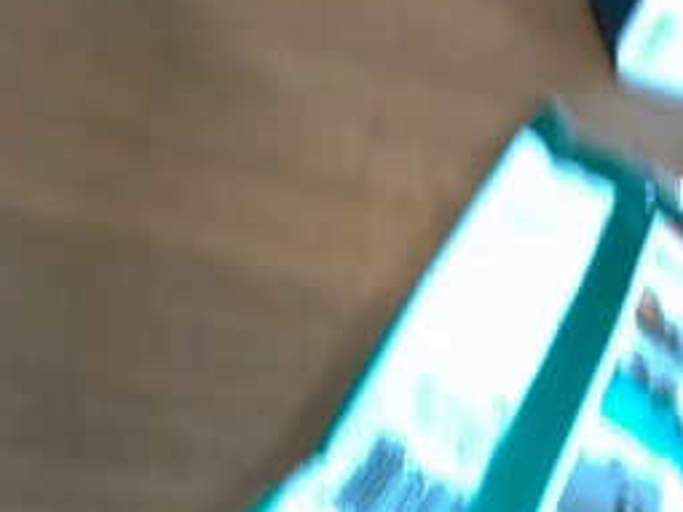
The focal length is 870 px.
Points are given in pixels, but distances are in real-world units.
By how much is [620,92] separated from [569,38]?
4.6 centimetres

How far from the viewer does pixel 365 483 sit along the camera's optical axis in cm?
25.8

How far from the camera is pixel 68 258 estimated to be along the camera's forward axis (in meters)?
0.29

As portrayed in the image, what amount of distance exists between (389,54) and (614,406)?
21.4 centimetres

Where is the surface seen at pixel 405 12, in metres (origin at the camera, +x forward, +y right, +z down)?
(0.466, 0.035, -0.131)

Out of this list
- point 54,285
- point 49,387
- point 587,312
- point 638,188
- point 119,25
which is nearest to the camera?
point 49,387

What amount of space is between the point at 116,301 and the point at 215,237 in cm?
4.8

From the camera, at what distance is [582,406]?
0.30m

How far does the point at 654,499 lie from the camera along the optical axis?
0.948ft

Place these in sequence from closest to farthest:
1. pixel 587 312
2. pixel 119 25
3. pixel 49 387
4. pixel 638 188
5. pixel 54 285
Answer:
1. pixel 49 387
2. pixel 54 285
3. pixel 587 312
4. pixel 119 25
5. pixel 638 188

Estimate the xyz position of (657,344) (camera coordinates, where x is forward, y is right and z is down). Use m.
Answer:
(0.337, 0.124, 0.035)

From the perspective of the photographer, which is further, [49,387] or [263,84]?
[263,84]

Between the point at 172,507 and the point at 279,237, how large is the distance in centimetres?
11.6

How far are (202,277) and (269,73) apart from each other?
126 mm

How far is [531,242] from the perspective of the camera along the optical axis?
352 mm

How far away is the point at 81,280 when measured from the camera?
0.951ft

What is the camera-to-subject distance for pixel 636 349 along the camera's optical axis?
331mm

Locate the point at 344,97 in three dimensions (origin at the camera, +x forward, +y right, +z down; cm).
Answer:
(40.1, 0.2, -7.3)

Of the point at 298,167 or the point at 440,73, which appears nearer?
the point at 298,167

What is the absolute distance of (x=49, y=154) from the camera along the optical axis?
0.32 meters

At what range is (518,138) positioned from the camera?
0.41 metres

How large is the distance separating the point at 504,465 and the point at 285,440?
0.07 m

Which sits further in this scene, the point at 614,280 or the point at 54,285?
the point at 614,280
